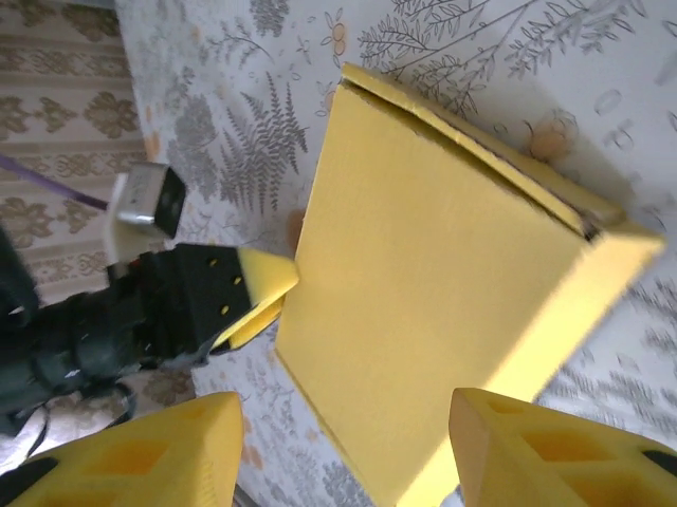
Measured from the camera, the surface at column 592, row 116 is 14 cm away.
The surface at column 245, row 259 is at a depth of 23 cm.
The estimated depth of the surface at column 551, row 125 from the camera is 15 cm.
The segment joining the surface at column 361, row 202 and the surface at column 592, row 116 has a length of 10 cm.
